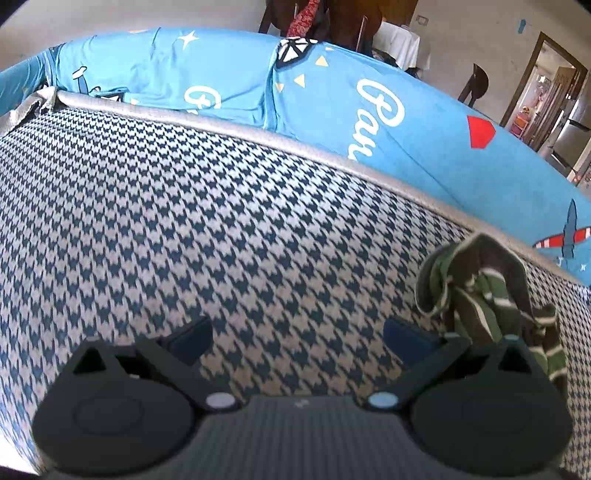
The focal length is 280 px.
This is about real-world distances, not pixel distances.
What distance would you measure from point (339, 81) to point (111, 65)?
19.53 inches

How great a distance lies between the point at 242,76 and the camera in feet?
1.236

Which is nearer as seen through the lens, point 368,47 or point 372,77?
point 372,77

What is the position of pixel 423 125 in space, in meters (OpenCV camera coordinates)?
(0.189, -0.202, 0.365)

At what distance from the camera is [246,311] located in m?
0.234

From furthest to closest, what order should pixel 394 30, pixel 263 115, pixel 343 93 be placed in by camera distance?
pixel 394 30 → pixel 263 115 → pixel 343 93

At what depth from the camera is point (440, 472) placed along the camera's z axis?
3.5 centimetres

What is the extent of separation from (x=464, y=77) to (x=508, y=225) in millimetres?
3667

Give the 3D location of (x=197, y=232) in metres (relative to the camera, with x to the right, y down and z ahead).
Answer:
(-0.109, -0.024, 0.276)

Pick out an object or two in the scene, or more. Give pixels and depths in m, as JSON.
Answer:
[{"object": "striped garment", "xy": [491, 295], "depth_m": 0.248}, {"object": "blue bedsheet", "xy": [406, 122], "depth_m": 0.368}]

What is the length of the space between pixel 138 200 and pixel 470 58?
4.104m

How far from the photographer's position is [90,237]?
238 millimetres

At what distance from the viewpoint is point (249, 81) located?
1.244ft

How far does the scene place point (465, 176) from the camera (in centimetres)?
38.4

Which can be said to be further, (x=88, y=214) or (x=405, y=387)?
(x=88, y=214)

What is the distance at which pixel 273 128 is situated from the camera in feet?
1.346

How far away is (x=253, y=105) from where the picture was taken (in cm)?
39.7

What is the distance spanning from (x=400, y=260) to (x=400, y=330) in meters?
0.205
